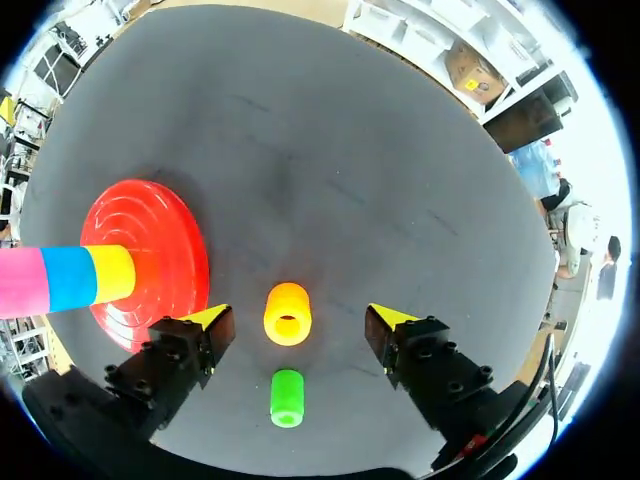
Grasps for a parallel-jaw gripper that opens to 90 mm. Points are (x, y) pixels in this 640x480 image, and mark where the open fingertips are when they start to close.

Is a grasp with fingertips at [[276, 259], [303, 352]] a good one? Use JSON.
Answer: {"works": true}

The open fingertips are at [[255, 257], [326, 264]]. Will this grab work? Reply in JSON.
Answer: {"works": false, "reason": "misses"}

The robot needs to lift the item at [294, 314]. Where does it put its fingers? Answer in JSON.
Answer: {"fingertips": [[254, 305], [323, 309]]}

